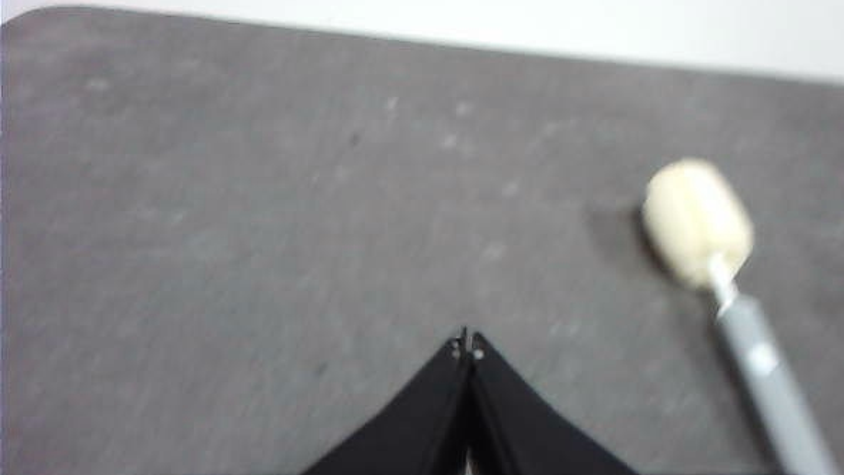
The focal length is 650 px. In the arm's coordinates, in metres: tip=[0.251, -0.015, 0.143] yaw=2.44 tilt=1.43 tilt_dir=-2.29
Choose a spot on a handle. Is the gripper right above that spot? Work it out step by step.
Handle: pixel (803, 454)
Spot straight below the gripper: below the image
Error right in the image: about 0.166 m
Error up in the image: about 0.101 m
Image right, in the arm's axes = (cos(yaw), sin(yaw)) = (cos(2.44), sin(2.44)) = (-0.764, 0.645)
Image up, in the arm's axes = (-sin(yaw), cos(yaw)) = (-0.645, -0.764)
Move = error right * image right + error up * image up = 0.166 * (-0.764, 0.645) + 0.101 * (-0.645, -0.764) = (-0.192, 0.030) m
Goal = tip + move = (0.251, -0.015) + (-0.192, 0.030) = (0.059, 0.015) m
Length of the move = sqrt((-0.192)^2 + 0.030^2) = 0.194 m
Lined up (within 0.02 m)? 0.194 >= 0.02, so no
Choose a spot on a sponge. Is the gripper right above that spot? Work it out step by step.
Sponge: pixel (695, 218)
Spot straight below the gripper: below the image
Error right in the image: about 0.147 m
Error up in the image: about 0.238 m
Image right, in the arm's axes = (cos(yaw), sin(yaw)) = (cos(2.44), sin(2.44)) = (-0.764, 0.645)
Image up, in the arm's axes = (-sin(yaw), cos(yaw)) = (-0.645, -0.764)
Move = error right * image right + error up * image up = 0.147 * (-0.764, 0.645) + 0.238 * (-0.645, -0.764) = (-0.266, -0.087) m
Goal = tip + move = (0.251, -0.015) + (-0.266, -0.087) = (-0.015, -0.102) m
Length of the move = sqrt((-0.266)^2 + (-0.087)^2) = 0.280 m
Lined up (within 0.02 m)? 0.280 >= 0.02, so no
